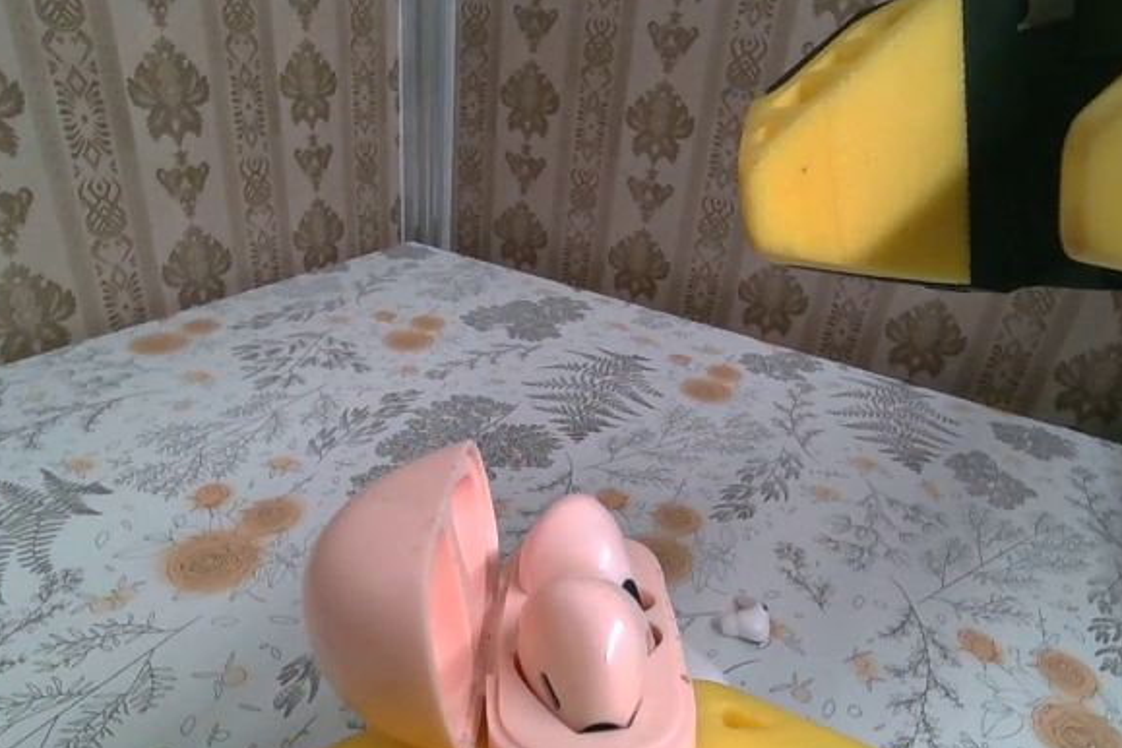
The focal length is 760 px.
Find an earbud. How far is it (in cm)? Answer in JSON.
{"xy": [582, 636], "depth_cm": 6.9}
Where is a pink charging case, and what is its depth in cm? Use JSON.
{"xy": [415, 601], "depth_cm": 6.3}
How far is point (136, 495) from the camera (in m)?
0.398
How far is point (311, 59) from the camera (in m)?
0.666
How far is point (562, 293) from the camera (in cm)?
73.4
